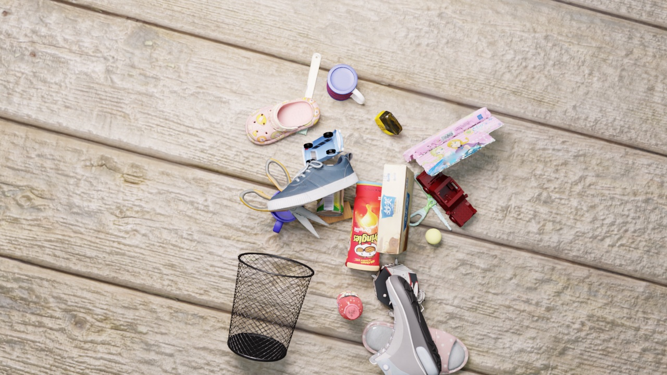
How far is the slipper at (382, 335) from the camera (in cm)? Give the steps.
Edges: (364, 329), (468, 359)
Physical span across the line of sight ~ 27.2 cm
Apparent span = sqrt((468 - 364)**2 + (359 - 329)**2) = 108 px
Focal length ~ 480 px
Distance = focal length * physical span / apparent span = 480 * 27.2 / 108 = 120.9 cm
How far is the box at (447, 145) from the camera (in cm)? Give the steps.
Edges: (418, 164), (497, 118)
Physical span across the line of sight ~ 22.3 cm
Apparent span = sqrt((497 - 418)**2 + (164 - 118)**2) = 91 px
Distance = focal length * physical span / apparent span = 480 * 22.3 / 91 = 117.6 cm
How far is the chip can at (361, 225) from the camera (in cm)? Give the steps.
Edges: (368, 181), (362, 270)
Physical span across the line of sight ~ 22.1 cm
Apparent span = sqrt((368 - 362)**2 + (270 - 181)**2) = 89 px
Distance = focal length * physical span / apparent span = 480 * 22.1 / 89 = 119.2 cm
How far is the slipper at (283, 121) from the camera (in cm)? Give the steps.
Edges: (246, 132), (319, 108)
Physical span across the line of sight ~ 19.1 cm
Apparent span = sqrt((319 - 246)**2 + (132 - 108)**2) = 77 px
Distance = focal length * physical span / apparent span = 480 * 19.1 / 77 = 119.1 cm
